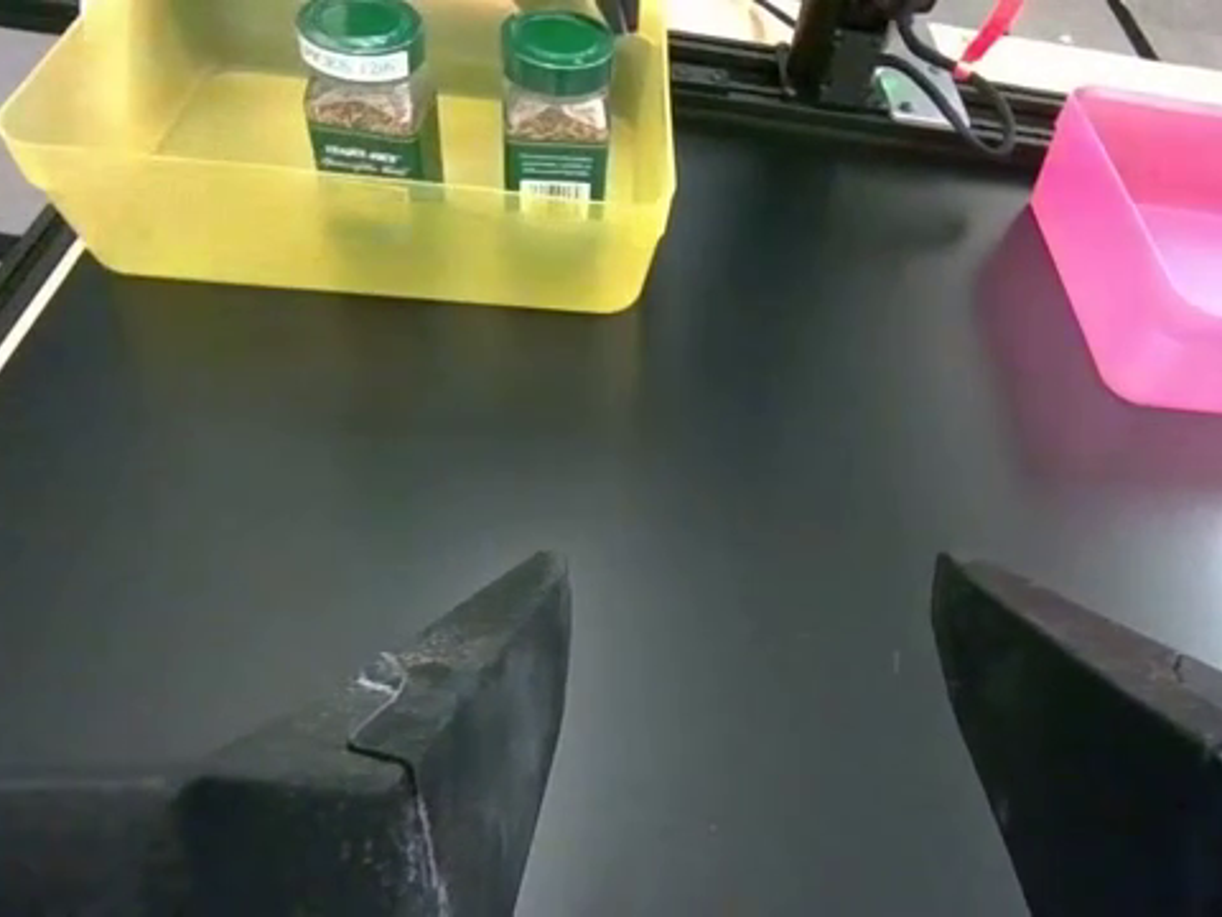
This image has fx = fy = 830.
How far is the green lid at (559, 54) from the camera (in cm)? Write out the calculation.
Real size ≈ 4.0 cm
Opposite edges: (505, 54), (612, 54)
Size in the image = 612 - 505 = 107 px
Depth = focal length * real size / size in the image = 830 * 4.0 / 107 = 31.0 cm
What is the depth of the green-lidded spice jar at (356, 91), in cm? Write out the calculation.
Real size ≈ 4.5 cm
Opposite edges: (305, 95), (430, 86)
Size in the image = sqrt((430 - 305)^2 + (95 - 86)^2) = 125 px
Depth = focal length * real size / size in the image = 830 * 4.5 / 125 = 29.9 cm
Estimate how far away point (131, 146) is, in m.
0.37
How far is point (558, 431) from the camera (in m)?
0.34
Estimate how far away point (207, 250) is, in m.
0.34
